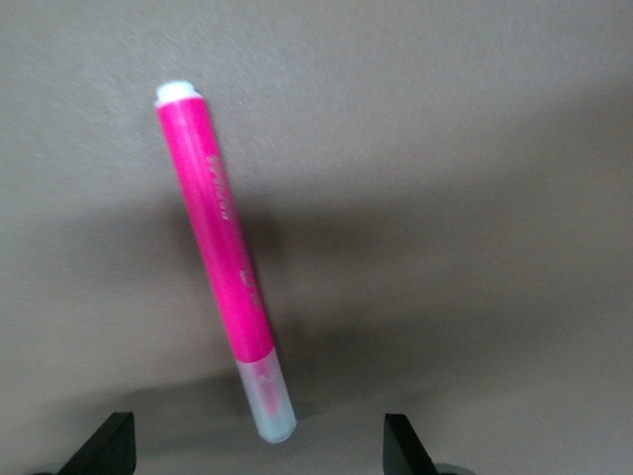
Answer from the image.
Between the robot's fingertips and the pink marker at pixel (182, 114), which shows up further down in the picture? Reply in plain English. The robot's fingertips are further down in the picture.
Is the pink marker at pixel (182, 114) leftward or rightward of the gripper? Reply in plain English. The answer is left.
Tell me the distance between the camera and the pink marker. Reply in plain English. About 12.9cm from the camera.
